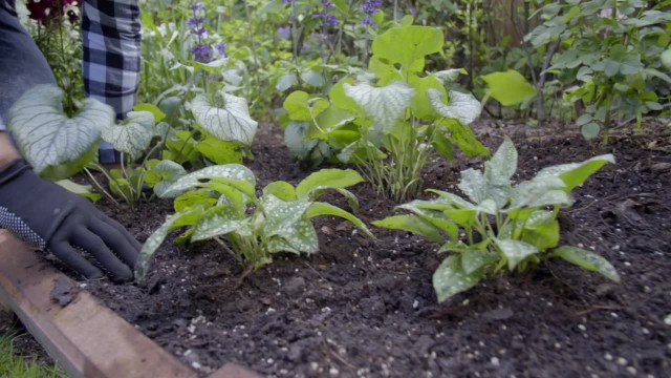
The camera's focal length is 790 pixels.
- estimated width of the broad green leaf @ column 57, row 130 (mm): 122
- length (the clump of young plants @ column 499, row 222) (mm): 286
